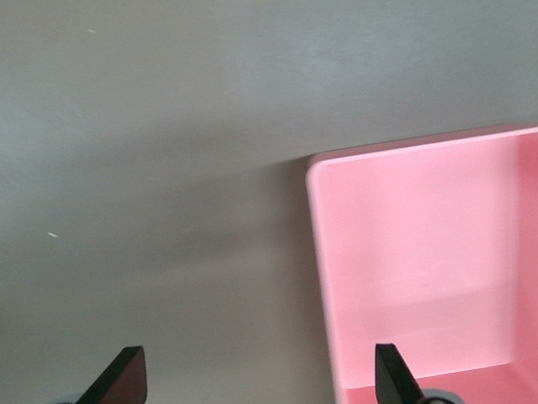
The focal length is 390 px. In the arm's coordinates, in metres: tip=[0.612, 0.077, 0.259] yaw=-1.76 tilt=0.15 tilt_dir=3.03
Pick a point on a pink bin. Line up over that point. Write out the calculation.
Pink bin: pixel (457, 238)
Going straight down, the gripper lands at: (270, 201)
Error right in the picture ≈ 0.209 m
Error up in the picture ≈ -0.049 m
Picture right, in the arm's axes = (cos(yaw), sin(yaw)) = (cos(-1.76), sin(-1.76)) = (-0.188, -0.982)
Picture up, in the arm's axes = (-sin(yaw), cos(yaw)) = (0.982, -0.188)
Move = error right × picture right + error up × picture up = 0.209 × (-0.188, -0.982) + (-0.049) × (0.982, -0.188) = (-0.087, -0.196) m
Target = tip + move = (0.612, 0.077) + (-0.087, -0.196) = (0.525, -0.119) m
Distance to move = √((-0.087)² + (-0.196)²) = 0.214 m
Lined up before the move (within 0.02 m)? 0.214 ≥ 0.02, so no
